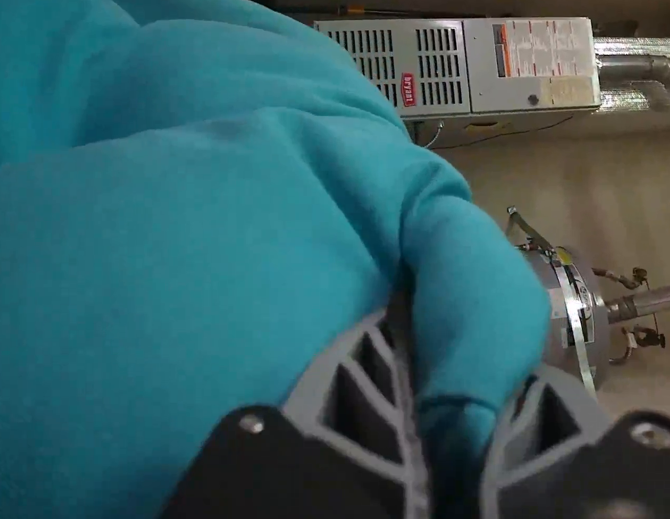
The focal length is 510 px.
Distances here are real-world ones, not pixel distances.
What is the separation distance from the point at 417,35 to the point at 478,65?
233 millimetres

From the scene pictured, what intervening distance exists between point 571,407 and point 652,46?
227.6cm

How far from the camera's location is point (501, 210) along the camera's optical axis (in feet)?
7.652

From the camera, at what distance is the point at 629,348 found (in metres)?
1.931

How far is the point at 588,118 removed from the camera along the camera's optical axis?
6.259 ft

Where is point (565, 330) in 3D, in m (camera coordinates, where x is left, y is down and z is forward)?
(-0.825, 0.276, 1.777)

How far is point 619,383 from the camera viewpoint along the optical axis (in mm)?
2075

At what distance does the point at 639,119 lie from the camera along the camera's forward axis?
193.9cm

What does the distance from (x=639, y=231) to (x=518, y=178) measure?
0.706 meters

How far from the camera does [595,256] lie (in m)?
2.335

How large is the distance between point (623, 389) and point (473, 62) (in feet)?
4.936

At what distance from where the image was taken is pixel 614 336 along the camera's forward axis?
2.016 meters

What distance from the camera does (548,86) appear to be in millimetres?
1617

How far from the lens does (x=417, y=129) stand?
66.92 inches

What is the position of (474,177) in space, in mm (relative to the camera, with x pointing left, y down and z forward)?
(-641, -377, 2322)

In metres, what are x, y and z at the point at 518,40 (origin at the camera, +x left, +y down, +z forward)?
(-0.620, -0.762, 1.613)
